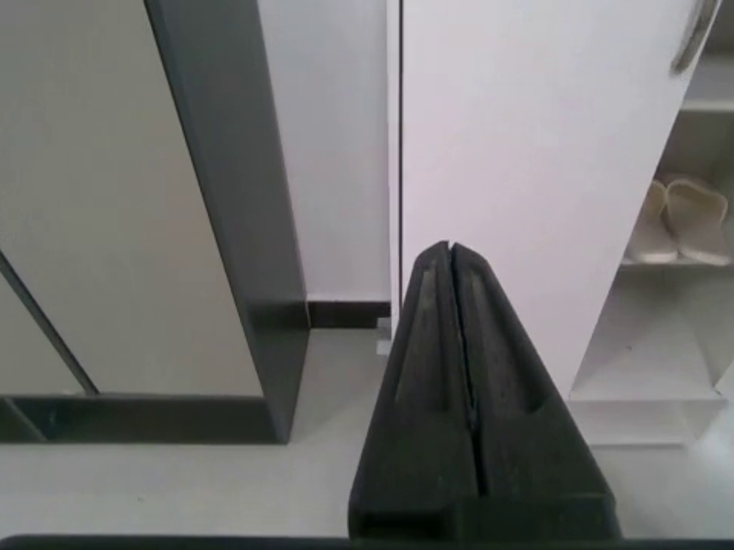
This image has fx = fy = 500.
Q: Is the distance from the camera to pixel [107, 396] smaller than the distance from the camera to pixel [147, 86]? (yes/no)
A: No.
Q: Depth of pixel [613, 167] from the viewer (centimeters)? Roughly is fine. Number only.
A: 51
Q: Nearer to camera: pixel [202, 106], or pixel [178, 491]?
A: pixel [202, 106]
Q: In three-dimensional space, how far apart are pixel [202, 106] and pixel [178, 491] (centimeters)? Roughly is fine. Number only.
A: 66
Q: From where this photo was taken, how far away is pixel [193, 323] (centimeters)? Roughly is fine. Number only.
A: 70
